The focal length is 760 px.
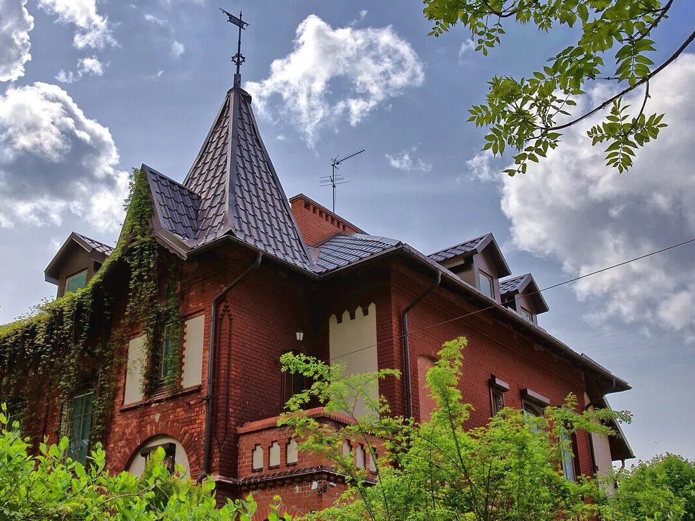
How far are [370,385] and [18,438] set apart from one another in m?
8.16

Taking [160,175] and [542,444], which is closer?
[542,444]

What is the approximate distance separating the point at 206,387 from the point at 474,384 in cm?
553

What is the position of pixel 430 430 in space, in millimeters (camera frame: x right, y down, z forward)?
(701, 1445, 6383)

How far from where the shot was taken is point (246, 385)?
39.3 feet

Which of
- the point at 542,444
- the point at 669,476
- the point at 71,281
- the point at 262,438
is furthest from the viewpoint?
the point at 669,476

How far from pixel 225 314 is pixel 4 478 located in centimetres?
941

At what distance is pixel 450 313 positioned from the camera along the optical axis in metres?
14.3

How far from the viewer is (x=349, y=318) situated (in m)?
13.3

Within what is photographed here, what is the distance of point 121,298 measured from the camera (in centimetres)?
1393

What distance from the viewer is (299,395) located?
23.6 feet

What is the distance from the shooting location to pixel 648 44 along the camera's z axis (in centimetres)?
365

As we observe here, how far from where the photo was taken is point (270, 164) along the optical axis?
618 inches

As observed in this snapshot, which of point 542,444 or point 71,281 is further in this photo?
point 71,281

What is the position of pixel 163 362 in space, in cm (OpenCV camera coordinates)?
(-318, 176, 1292)

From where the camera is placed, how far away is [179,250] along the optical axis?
486 inches

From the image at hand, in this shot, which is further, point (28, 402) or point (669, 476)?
point (669, 476)

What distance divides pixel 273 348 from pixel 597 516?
287 inches

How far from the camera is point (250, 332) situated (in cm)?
1237

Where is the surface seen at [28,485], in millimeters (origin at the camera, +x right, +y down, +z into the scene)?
(-1237, 874, 2855)

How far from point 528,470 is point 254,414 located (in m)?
6.78

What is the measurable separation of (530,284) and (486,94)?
1446 centimetres

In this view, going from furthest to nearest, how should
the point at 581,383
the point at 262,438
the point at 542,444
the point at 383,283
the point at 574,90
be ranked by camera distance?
the point at 581,383 → the point at 383,283 → the point at 262,438 → the point at 542,444 → the point at 574,90
